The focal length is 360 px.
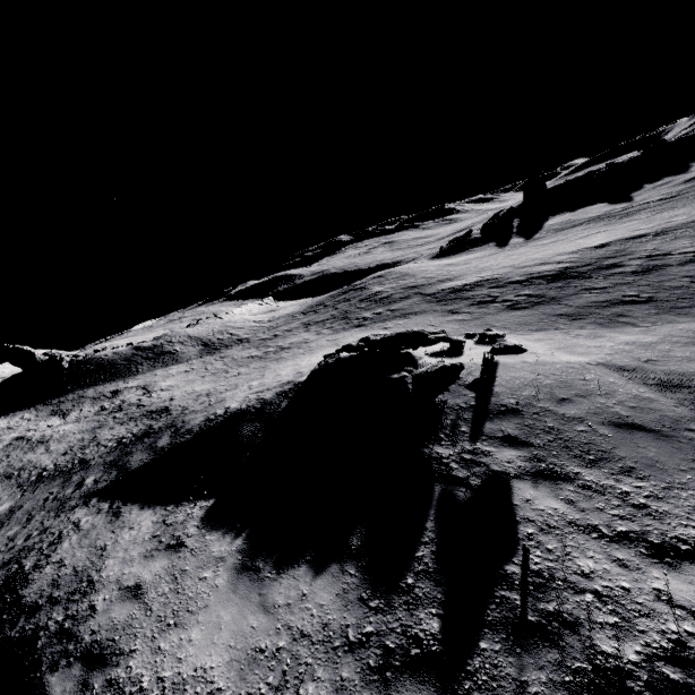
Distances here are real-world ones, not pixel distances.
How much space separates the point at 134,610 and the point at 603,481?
885 cm

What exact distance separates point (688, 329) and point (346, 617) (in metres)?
12.0

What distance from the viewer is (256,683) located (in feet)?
15.8

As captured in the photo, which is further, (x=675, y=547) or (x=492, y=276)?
(x=492, y=276)

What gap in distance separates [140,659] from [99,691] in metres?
0.58

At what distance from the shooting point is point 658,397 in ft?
27.0

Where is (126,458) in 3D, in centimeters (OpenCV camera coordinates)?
(-839, 423, 1380)

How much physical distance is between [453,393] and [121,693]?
8.63 metres

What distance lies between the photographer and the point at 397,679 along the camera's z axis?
4.32 meters

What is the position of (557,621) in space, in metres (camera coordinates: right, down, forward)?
(2.57, 3.36, 4.36)

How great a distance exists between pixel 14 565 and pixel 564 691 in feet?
39.0

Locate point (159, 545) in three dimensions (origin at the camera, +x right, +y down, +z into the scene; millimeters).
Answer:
(-4171, 4377, 8023)

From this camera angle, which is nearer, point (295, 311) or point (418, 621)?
point (418, 621)

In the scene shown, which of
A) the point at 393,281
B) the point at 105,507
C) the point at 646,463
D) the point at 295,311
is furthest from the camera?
the point at 295,311

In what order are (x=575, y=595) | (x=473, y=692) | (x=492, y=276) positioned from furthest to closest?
(x=492, y=276), (x=575, y=595), (x=473, y=692)

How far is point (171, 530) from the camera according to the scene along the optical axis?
8383mm

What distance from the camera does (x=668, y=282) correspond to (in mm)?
13479

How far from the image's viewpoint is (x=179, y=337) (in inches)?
1429

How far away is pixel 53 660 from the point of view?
6053mm

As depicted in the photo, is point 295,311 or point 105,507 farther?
point 295,311

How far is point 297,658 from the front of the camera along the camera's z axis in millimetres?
4936

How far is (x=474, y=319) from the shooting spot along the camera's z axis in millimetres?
16179

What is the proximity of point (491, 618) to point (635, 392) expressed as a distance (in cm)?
684
